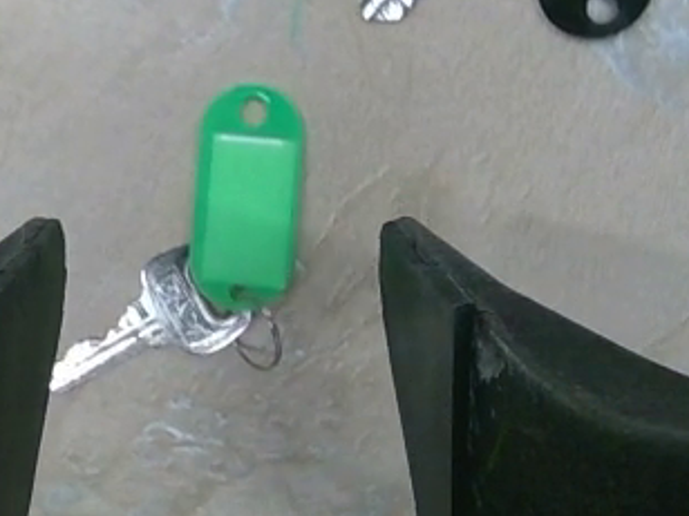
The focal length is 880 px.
The span of the green tag at <249, 137> from edge to edge is 2cm.
Based on the photo, the length of the green tag at <249, 137> is estimated at 5cm.
